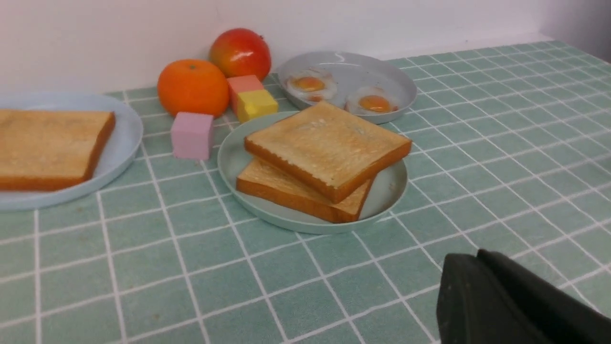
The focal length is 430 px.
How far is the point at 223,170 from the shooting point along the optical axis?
41.7cm

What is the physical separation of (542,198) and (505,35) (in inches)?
19.69

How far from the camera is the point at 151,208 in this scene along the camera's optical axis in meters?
0.391

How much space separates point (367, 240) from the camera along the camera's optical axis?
38.9cm

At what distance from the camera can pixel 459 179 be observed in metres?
0.489

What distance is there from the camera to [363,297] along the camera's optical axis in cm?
33.6

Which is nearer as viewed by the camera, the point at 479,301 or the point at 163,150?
the point at 479,301

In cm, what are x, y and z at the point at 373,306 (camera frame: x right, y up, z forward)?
(5.0, -9.9, 33.0)

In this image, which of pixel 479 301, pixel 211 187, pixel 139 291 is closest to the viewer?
pixel 479 301

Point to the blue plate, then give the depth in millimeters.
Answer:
(121, 143), 443 millimeters

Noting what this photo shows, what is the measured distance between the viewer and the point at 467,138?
571 millimetres

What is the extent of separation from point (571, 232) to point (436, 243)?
15.0 cm

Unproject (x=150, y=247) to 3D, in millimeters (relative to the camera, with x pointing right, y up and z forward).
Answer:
(-129, -57, 354)

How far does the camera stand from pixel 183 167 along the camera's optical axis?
0.444m

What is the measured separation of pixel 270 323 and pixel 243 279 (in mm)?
45

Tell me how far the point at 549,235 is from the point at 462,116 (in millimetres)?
246

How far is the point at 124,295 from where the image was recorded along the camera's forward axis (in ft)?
1.027

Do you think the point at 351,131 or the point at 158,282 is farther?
the point at 351,131
